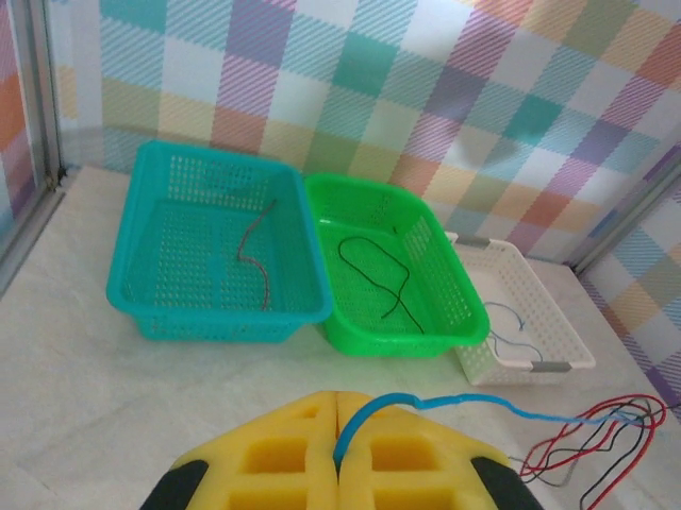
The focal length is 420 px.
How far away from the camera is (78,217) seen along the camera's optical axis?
63.9cm

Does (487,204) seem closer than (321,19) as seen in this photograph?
No

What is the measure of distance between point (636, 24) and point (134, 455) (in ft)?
3.155

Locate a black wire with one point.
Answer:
[401,278]

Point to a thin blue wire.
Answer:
[458,401]

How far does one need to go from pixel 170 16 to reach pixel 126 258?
37.0 cm

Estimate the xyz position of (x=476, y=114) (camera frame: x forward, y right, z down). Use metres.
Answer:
(0.766, 0.261, -0.263)

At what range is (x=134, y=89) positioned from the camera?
2.182ft

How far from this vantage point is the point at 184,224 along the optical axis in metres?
0.694

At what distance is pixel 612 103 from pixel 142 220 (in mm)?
858

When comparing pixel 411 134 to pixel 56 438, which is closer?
pixel 56 438

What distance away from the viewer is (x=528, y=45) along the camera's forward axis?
2.261 ft

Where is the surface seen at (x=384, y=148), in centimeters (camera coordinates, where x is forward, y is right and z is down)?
(79.4, 9.5, -20.6)

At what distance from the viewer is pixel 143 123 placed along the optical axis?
0.704 meters

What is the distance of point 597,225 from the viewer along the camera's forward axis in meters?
1.012

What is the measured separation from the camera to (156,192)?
698mm

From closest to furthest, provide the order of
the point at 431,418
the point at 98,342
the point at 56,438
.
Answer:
the point at 56,438 < the point at 98,342 < the point at 431,418

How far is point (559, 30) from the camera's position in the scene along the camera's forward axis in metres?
0.679

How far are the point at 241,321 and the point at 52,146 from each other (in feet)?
1.635
